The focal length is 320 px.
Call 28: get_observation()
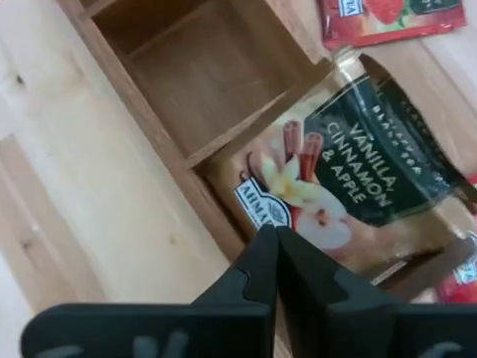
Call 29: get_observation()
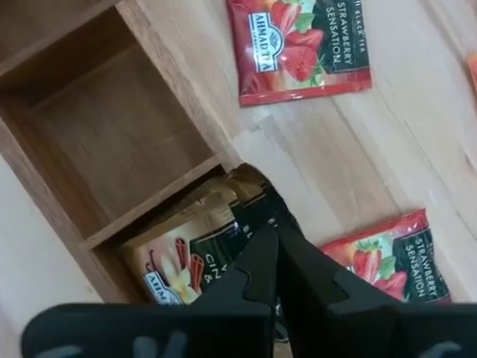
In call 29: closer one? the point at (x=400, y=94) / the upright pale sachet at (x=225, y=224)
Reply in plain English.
Between the point at (x=400, y=94) and the upright pale sachet at (x=225, y=224), the one that comes first in depth is the upright pale sachet at (x=225, y=224).
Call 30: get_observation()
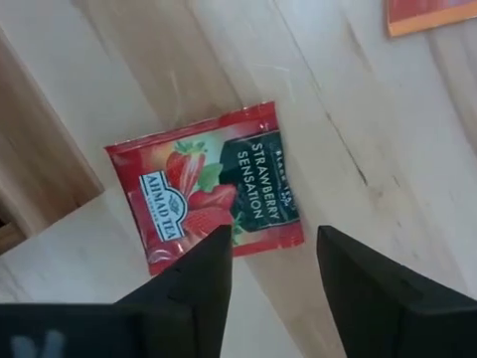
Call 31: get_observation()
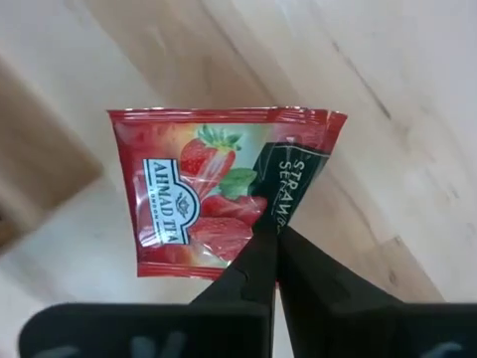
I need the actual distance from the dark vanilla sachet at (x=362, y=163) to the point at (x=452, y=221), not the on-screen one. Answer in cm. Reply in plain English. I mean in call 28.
distance from the dark vanilla sachet at (x=362, y=163) to the point at (x=452, y=221) is roughly 3.1 centimetres
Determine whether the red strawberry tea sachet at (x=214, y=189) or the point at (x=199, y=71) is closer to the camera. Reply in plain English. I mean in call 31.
The red strawberry tea sachet at (x=214, y=189) and the point at (x=199, y=71) differ in depth, and the closer of them is the red strawberry tea sachet at (x=214, y=189).
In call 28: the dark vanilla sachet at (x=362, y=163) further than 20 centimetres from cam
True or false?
False
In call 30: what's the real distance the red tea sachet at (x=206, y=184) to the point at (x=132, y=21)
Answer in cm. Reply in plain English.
Taking depth into account, the red tea sachet at (x=206, y=184) and the point at (x=132, y=21) are 7.3 centimetres apart.
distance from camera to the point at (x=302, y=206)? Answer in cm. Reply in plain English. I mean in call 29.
From the lens, the point at (x=302, y=206) is about 18.4 centimetres away.
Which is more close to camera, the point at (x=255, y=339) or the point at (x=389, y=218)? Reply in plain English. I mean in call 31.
Of the point at (x=389, y=218) and the point at (x=255, y=339), the one nearer the lens is the point at (x=255, y=339).
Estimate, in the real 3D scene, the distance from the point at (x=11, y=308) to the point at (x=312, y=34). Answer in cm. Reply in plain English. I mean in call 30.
The point at (x=312, y=34) lies at a distance from the point at (x=11, y=308) of about 13.0 centimetres.
